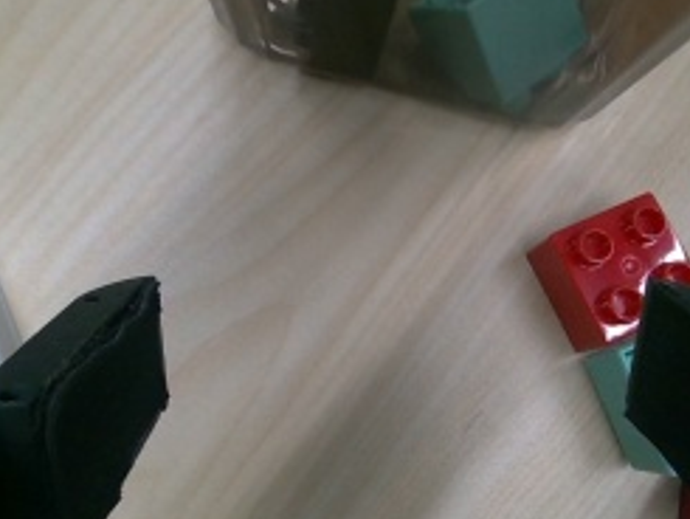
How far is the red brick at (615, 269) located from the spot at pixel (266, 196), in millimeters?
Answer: 97
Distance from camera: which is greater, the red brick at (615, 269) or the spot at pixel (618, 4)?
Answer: red brick at (615, 269)
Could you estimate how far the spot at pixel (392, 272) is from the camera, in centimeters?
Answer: 17.4
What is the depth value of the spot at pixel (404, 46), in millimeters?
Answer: 161
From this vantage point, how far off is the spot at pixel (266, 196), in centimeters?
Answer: 17.9
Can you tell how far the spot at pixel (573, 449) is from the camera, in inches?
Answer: 6.5
